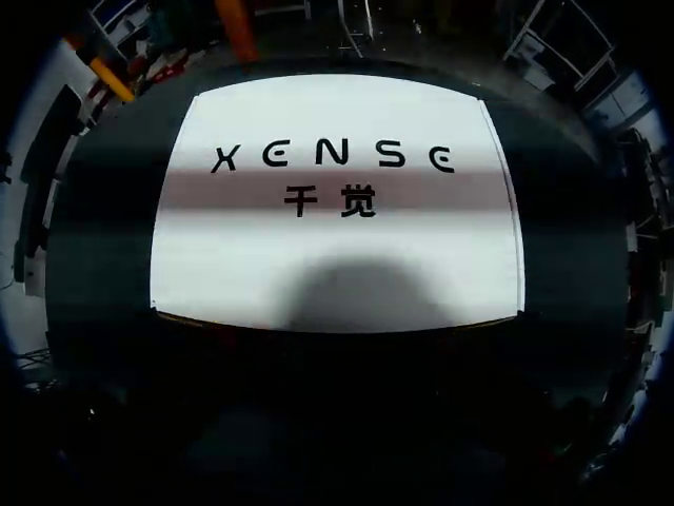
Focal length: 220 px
Is the camera more than 6 centimetres away from the spot at (354, 247)? Yes or no?
Yes

What is the direct line distance between the spot at (471, 216) and the spot at (354, 247)? Measure in centimetres.
I'd say 5.5 centimetres.

From the viewpoint of this shot, is the spot at (471, 216) under 6 centimetres away? Yes or no?
No

From the spot at (435, 213), how far is the spot at (249, 244)? Measure in centimetres.
They're about 7.5 centimetres apart.

What's the camera depth reading for the spot at (326, 319)? Measure in centimetres.
That's 7.6 centimetres.

Tell me the distance from the viewpoint to the spot at (488, 200). Measure in centimetres.
Maybe 8.7 centimetres.

